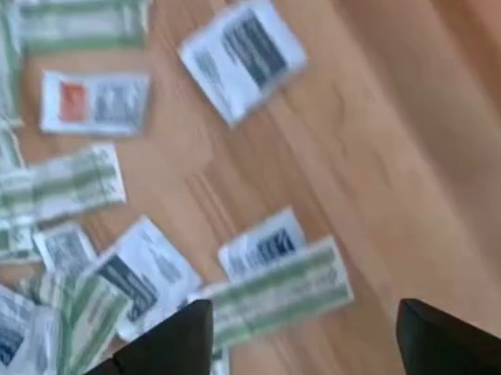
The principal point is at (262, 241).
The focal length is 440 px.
Relative to the point where the closed fingertips meet, find the position of the white-and-green adhesive bandage strip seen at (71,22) along the camera axes x right, y down, z forward. Give the answer in meters. -> [-0.123, -0.141, 0.138]
What is the position of the green-and-white strip packet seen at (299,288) expressed in the camera frame? Axes: x right, y down, z forward. Answer in meters. -> [0.015, 0.027, 0.249]
